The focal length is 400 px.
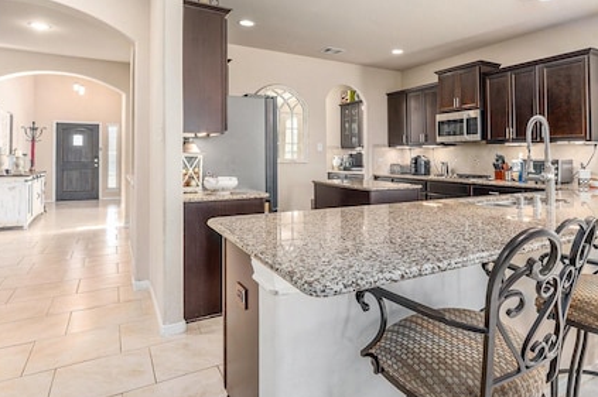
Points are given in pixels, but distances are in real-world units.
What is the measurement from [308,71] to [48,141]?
291 inches

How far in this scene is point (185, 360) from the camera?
246cm

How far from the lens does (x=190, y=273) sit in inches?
117

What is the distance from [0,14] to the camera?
15.0 feet

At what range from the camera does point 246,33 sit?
4.78 metres

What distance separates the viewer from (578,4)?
340 centimetres

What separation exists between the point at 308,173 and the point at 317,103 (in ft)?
3.40

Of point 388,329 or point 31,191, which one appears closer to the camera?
point 388,329

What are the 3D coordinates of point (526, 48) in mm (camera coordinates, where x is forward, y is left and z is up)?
(4368, -2721, 1788)

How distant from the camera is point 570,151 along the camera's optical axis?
4051 mm

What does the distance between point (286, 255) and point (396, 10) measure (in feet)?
11.8

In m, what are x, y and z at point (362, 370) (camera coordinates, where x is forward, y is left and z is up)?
(1.32, -0.21, -0.56)

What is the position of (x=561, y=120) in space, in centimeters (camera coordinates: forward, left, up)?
(373, -269, 79)

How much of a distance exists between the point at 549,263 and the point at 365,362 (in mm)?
711

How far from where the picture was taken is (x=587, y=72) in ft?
11.4

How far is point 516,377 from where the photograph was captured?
92 cm

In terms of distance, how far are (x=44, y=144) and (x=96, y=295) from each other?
8.13 metres

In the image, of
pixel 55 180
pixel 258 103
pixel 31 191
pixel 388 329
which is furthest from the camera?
pixel 55 180

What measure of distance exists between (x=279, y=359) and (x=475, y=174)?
4804 millimetres

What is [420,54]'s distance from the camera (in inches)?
214

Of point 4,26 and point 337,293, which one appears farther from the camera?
point 4,26

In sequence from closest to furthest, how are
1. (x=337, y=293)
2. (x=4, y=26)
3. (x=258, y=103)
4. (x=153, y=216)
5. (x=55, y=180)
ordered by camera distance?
1. (x=337, y=293)
2. (x=153, y=216)
3. (x=258, y=103)
4. (x=4, y=26)
5. (x=55, y=180)

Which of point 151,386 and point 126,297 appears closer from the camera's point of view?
point 151,386
